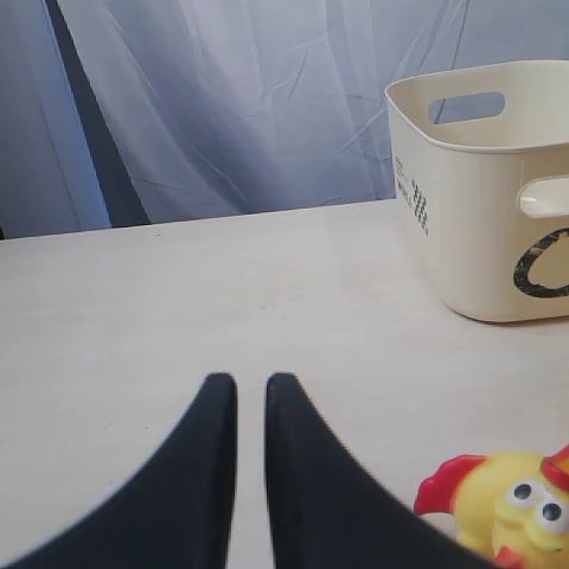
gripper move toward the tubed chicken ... 11.1 cm to the right, 10.3 cm down and 8.3 cm forward.
